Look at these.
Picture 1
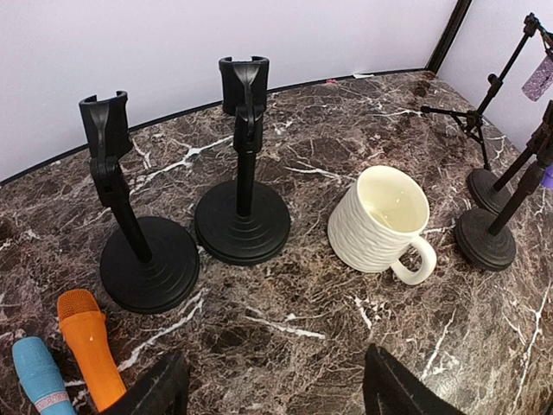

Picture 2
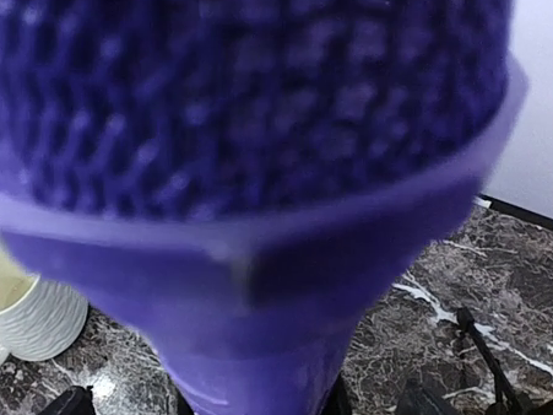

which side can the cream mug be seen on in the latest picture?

left

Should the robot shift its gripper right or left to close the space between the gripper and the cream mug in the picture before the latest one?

right

